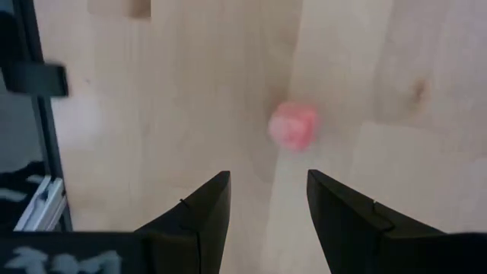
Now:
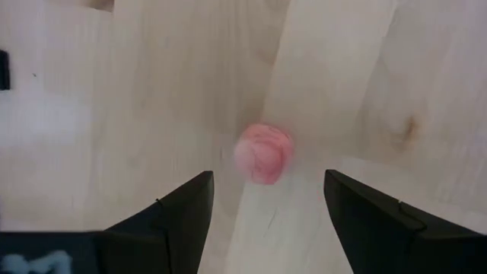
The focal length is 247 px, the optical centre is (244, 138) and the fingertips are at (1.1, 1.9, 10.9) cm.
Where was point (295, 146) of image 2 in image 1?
[320, 116]
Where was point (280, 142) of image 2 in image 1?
[306, 116]
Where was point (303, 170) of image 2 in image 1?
[328, 138]
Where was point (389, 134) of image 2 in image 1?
[401, 98]
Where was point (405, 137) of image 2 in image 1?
[415, 99]
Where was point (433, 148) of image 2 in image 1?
[441, 107]
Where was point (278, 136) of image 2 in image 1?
[304, 111]
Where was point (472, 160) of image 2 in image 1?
[478, 113]
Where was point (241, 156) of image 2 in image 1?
[274, 130]
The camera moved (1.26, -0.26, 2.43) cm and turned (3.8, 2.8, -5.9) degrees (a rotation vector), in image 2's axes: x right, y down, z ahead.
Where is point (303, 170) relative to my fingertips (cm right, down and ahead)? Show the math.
Same point in image 1: (328, 138)
Lens distortion: small
Corrected for the turn = (328, 138) rotated by (-3.8, -2.8, 5.9) degrees = (314, 162)
Disparity in x = 314 - 303 = 11 px
Pixels from centre = 314 - 244 = 70 px
Depth = (focal length * move right - pixels from centre * move ahead) / disparity = (247 * 1.26 - 70 * 2.43) / 11 = (311.22 - 170.1) / 11 = 141.12 / 11 = 12.8 cm
Right of the camera = (x - centre x) * depth / focal length = (303 - 244) * 12.8 / 247 = 3.1 cm
Down from the camera = (y - centre y) * depth / focal length = (170 - 138) * 12.8 / 247 = 1.7 cm
Offset = (right, down, depth) - fingertips = (3.1, 1.7, 12.8) - (1.1, 1.9, 10.9) = (2.0, -0.2, 1.9) cm
Would the fingertips close on that exact spot? no
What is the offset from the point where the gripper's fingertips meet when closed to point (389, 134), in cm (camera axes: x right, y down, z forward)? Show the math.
Same point in image 1: (401, 98)
Lens distortion: small
Corrected for the turn = (401, 98) rotated by (-3.8, -2.8, 5.9) degrees = (386, 131)
Disparity in x = 386 - 389 = -3 px, too small to triangulate
Depth by eye ≈ 12.4 cm
Right of the camera = (x - centre x) * depth / focal length = (389 - 244) * 12.4 / 247 = 7.3 cm
Down from the camera = (y - centre y) * depth / focal length = (134 - 138) * 12.4 / 247 = -0.2 cm
Offset = (right, down, depth) - fingertips = (7.3, -0.2, 12.4) - (1.1, 1.9, 10.9) = (6.2, -2.1, 1.5) cm
Would the fingertips close on that exact spot? no
